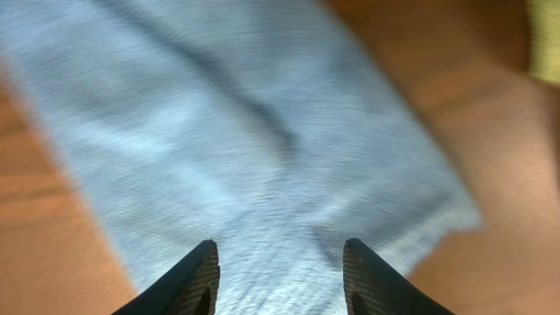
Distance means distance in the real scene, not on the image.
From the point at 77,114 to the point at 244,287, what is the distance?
0.148 meters

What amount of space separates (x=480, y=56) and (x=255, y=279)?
190mm

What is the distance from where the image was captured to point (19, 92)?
133 millimetres

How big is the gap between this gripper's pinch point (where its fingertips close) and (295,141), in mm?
76

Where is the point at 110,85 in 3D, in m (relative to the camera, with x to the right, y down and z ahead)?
(-0.080, -0.034, 0.136)

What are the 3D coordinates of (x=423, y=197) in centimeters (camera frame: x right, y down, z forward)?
(9.4, 2.6, 18.1)

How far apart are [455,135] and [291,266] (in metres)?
0.132

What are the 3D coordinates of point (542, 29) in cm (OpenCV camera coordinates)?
(11.9, -5.7, 12.7)

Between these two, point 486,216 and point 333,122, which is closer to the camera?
point 333,122

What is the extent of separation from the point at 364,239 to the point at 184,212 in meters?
0.118

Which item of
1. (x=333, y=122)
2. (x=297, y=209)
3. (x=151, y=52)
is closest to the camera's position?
(x=151, y=52)

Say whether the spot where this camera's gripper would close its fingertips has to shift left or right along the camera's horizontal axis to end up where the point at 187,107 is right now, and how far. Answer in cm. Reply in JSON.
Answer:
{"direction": "left", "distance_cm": 4.5}

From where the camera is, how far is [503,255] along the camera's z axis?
211 mm

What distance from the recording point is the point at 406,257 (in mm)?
202

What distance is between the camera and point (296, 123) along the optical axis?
0.152 meters

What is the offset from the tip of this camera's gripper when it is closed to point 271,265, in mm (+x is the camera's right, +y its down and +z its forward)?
(-4, 39, 97)

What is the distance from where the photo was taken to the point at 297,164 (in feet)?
0.532

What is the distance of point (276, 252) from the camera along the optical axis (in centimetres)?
18.8

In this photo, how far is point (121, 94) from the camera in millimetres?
138

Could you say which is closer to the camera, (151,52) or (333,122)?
(151,52)

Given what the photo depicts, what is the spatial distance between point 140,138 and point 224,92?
5.1 centimetres

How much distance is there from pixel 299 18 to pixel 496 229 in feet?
0.650

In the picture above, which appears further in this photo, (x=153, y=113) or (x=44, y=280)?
(x=44, y=280)

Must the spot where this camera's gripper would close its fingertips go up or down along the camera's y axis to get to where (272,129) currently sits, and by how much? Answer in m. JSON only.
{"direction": "up", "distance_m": 0.049}

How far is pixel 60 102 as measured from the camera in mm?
136

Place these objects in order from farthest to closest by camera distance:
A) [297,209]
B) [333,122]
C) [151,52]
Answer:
[297,209], [333,122], [151,52]

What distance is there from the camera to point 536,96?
0.527 ft
